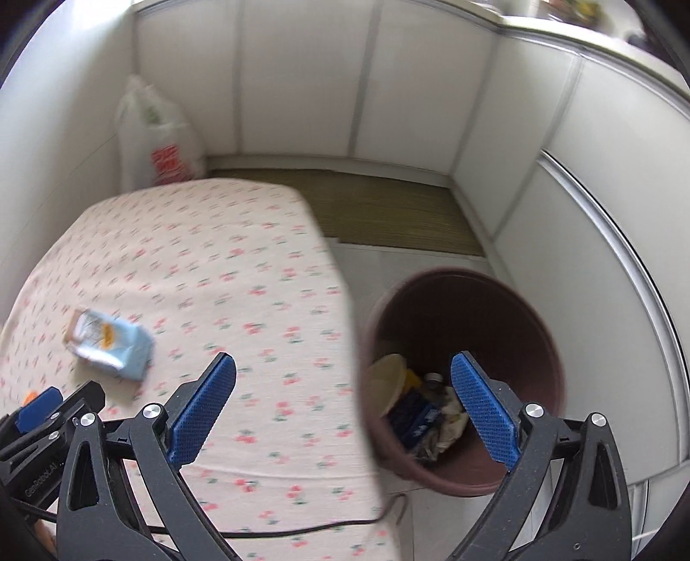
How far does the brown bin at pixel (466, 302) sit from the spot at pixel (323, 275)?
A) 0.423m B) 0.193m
B) 0.193m

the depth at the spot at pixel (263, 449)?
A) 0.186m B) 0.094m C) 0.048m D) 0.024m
A) 0.186m

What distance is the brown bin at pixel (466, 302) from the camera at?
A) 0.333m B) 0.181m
A) 0.333m

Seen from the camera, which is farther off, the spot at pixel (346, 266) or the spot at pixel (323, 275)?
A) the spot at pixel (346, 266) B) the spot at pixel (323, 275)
A) the spot at pixel (346, 266)

